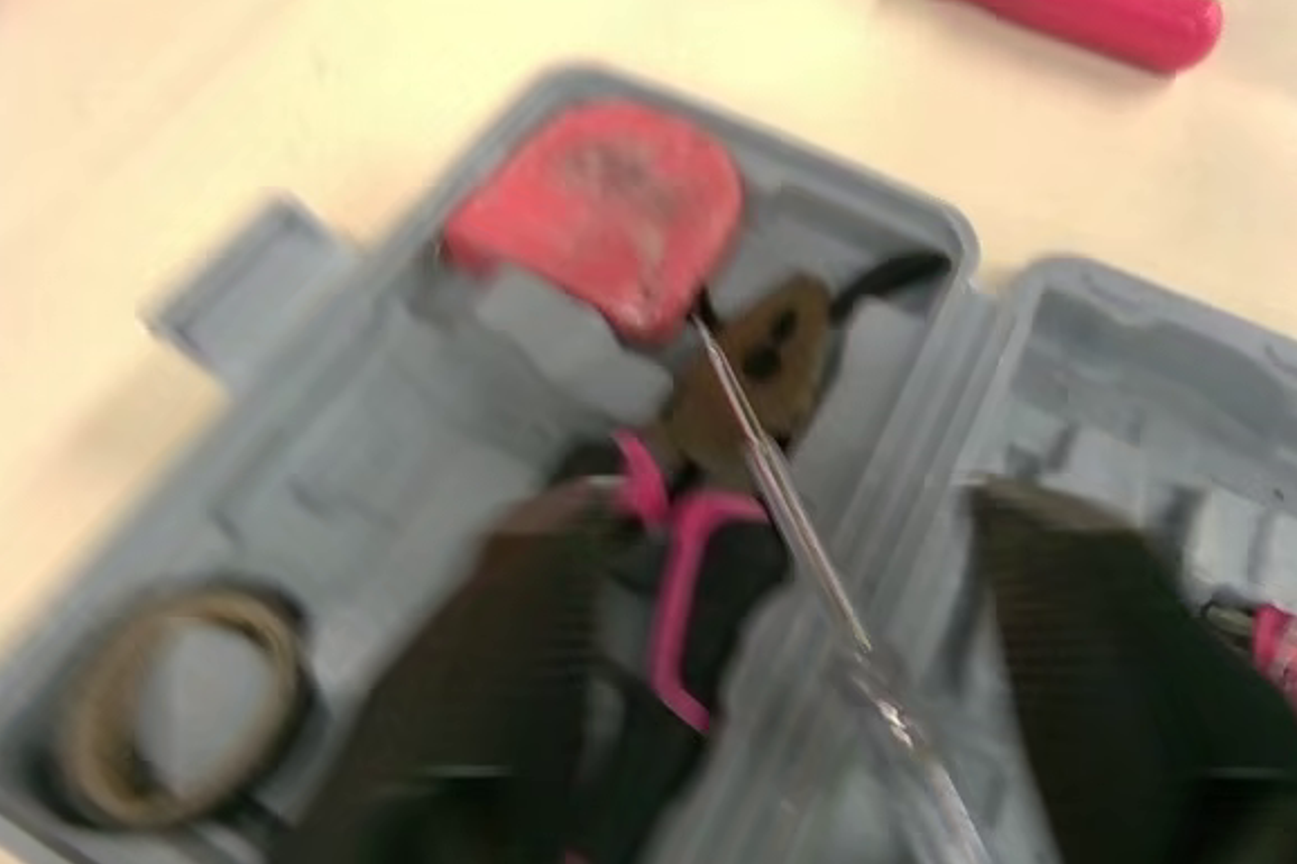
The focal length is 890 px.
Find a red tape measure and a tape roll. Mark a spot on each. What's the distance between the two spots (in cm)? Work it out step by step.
Red tape measure: pixel (598, 203), depth ≈ 19.9 cm
Tape roll: pixel (182, 696), depth ≈ 15.4 cm
Gap across the image ≈ 12.0 cm
Depth gap = 19.9 - 15.4 = 4.5 cm
Total distance = sqrt(gap across the image^2 + depth gap^2) = sqrt(12.0^2 + 4.5^2) = 12.8 cm
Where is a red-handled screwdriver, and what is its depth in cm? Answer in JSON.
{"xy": [1066, 1], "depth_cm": 26.2}
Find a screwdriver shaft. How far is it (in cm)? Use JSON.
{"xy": [815, 555], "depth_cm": 16.7}
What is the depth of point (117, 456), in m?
0.18
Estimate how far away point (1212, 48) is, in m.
0.27
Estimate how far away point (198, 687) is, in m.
0.15
